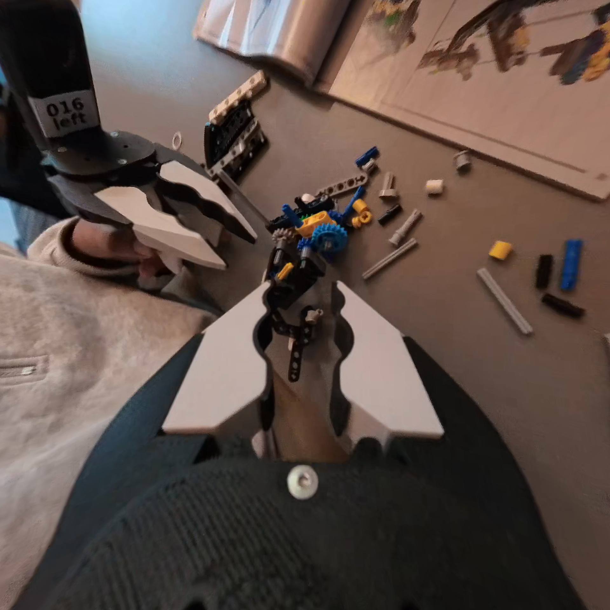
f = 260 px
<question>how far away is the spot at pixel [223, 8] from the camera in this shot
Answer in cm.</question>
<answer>23.2 cm.</answer>
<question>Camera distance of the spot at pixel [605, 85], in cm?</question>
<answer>11.3 cm.</answer>
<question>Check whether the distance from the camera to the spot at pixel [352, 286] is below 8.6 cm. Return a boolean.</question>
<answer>False</answer>
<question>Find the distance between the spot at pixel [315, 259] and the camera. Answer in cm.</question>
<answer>16.4 cm.</answer>
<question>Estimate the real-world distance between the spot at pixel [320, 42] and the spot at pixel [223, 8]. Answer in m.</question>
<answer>0.141 m.</answer>
